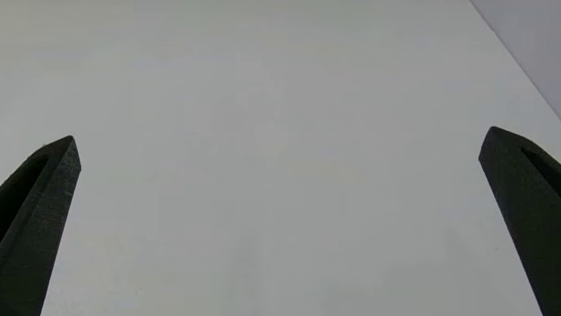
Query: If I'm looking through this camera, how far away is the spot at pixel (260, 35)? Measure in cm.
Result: About 44.1 centimeters.
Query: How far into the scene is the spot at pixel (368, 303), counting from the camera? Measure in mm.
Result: Depth: 246 millimeters.
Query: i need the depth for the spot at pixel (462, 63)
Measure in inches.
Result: I'd estimate 17.3 inches.
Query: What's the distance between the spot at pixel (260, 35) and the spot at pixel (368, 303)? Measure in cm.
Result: Approximately 26.5 centimeters.
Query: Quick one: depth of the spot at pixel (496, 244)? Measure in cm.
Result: The camera is 28.5 centimeters from the spot at pixel (496, 244).
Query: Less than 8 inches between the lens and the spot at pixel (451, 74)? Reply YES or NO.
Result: NO
